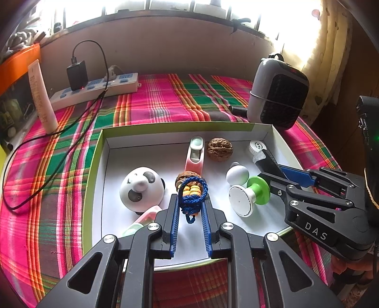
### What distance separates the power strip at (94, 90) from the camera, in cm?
24.2 cm.

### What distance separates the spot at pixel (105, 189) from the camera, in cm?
13.7 cm.

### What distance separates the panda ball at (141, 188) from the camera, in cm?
12.3 cm.

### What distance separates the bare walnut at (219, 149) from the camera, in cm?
16.3 cm.

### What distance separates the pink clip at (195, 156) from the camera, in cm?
15.6 cm.

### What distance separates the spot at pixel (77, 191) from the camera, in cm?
13.0 cm.

